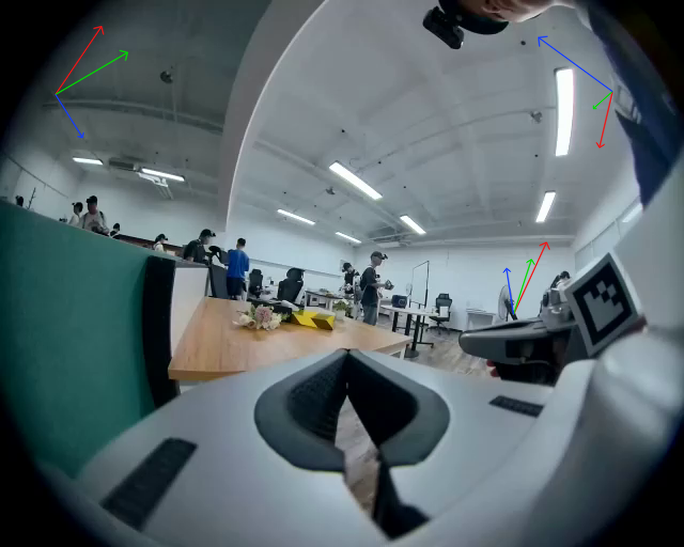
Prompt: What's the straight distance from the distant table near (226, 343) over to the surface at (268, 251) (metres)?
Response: 5.20 metres.

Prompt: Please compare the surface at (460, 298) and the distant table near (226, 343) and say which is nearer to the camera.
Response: The distant table near (226, 343).

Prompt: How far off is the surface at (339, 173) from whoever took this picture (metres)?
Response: 2.43 metres.

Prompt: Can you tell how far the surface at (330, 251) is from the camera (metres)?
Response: 6.26 metres.

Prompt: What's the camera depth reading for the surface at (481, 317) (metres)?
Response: 3.76 metres.

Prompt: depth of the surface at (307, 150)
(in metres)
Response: 2.83 metres.

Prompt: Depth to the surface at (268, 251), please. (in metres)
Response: 5.04 metres.

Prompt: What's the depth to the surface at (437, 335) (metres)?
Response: 3.70 metres.

